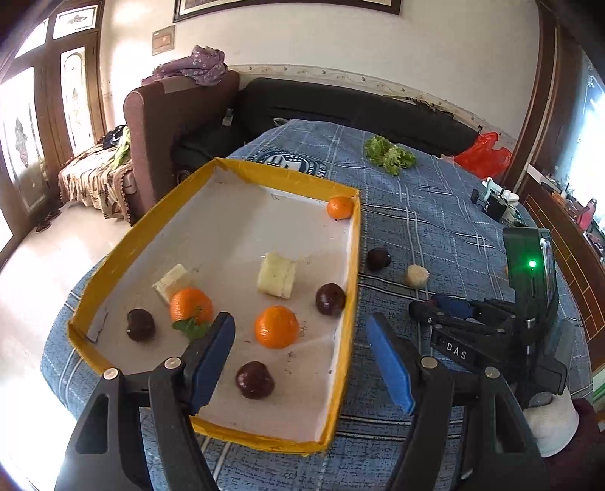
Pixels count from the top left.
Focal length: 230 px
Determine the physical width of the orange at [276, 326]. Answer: 3.5 cm.
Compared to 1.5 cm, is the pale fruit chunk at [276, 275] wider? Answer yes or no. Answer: Yes.
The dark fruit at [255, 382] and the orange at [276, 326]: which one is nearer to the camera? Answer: The dark fruit.
